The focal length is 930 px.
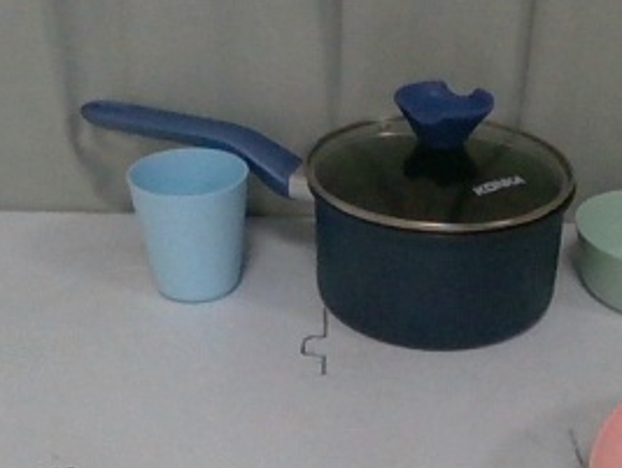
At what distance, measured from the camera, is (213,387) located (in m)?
0.544

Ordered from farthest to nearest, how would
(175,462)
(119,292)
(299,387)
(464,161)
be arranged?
(119,292), (464,161), (299,387), (175,462)

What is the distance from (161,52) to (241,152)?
0.087m

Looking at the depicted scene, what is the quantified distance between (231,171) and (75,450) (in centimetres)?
21.9

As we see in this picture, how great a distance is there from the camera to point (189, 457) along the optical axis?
0.490 metres

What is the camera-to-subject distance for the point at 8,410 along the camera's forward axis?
0.528m

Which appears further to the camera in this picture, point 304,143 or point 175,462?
point 304,143

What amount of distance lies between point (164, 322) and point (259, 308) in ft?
0.205

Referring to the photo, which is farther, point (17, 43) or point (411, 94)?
point (17, 43)

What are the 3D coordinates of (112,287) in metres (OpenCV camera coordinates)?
(-0.134, 0.037, 0.640)

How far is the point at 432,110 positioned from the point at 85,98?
0.259 metres

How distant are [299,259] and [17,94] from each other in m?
0.228

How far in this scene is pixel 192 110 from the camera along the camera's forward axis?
2.182ft

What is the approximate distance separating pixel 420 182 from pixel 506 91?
0.124 metres

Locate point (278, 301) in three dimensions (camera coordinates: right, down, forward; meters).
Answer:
(-0.021, 0.046, 0.626)

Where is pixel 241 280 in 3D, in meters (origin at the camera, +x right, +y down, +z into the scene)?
(-0.048, 0.033, 0.649)

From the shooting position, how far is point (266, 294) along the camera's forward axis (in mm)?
632

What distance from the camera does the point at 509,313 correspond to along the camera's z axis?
0.570 metres

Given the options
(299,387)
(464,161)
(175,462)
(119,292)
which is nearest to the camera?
(175,462)

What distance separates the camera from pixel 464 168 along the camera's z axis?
22.78 inches

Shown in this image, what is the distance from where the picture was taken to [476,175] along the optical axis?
1.867 ft

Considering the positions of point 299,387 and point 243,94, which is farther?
point 243,94

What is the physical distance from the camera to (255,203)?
2.368 ft
